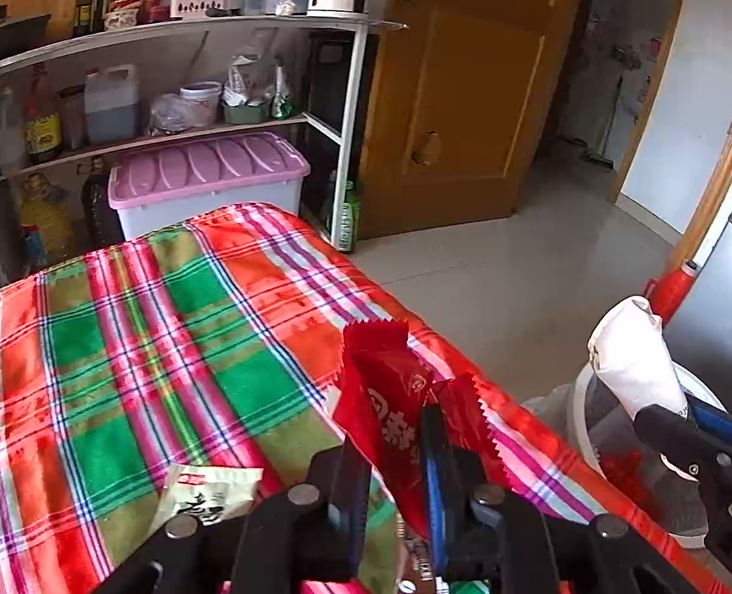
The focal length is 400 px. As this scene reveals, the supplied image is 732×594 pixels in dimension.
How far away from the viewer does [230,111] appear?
40.78 inches

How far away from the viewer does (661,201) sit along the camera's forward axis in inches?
75.88

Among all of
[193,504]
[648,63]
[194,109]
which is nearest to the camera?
[193,504]

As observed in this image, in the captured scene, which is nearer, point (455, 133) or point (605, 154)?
point (455, 133)

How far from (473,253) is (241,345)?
4.096 ft

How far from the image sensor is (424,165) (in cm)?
128.3

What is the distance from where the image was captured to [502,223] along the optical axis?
5.367ft

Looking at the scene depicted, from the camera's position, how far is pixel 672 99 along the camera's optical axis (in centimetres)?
163.2

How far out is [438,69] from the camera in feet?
3.510

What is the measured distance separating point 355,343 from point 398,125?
1163mm

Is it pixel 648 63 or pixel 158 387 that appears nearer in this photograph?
pixel 158 387

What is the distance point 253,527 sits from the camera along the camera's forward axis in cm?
6.4

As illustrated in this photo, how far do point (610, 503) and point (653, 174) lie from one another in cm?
251.6

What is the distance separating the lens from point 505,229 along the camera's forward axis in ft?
5.238

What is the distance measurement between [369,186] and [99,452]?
45.43 inches

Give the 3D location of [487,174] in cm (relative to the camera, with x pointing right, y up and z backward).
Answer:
(46.2, 47.7, -144.8)

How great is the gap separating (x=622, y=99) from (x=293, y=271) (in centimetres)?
382.0

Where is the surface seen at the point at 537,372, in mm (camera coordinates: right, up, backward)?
(462, -203, -1003)

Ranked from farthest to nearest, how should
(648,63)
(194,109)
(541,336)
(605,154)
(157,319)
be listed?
(605,154)
(648,63)
(541,336)
(194,109)
(157,319)

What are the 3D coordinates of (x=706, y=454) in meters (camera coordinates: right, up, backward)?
(0.128, -0.059, -0.103)

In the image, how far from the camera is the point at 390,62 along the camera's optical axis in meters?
0.994

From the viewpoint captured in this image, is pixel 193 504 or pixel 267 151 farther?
pixel 267 151

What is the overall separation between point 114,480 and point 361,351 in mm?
175
